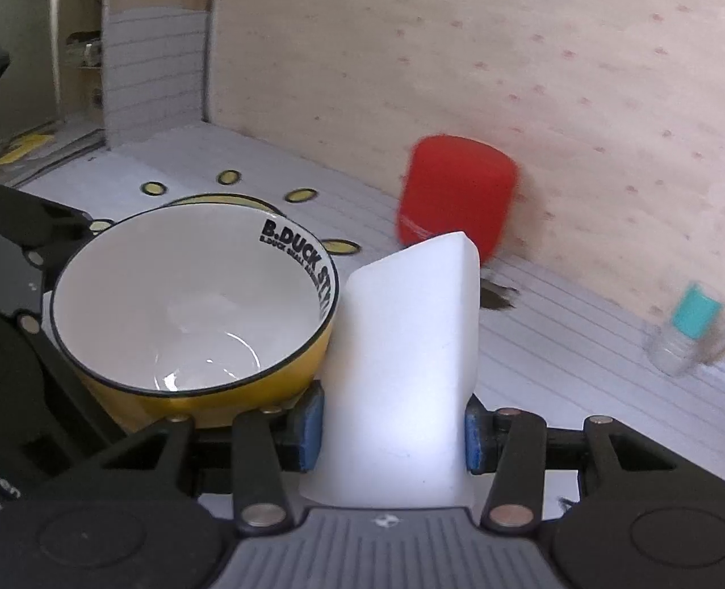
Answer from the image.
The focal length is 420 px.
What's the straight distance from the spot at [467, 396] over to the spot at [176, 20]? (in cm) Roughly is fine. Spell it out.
fifty centimetres
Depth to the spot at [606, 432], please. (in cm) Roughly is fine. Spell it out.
eight centimetres
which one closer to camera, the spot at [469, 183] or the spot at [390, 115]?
the spot at [469, 183]
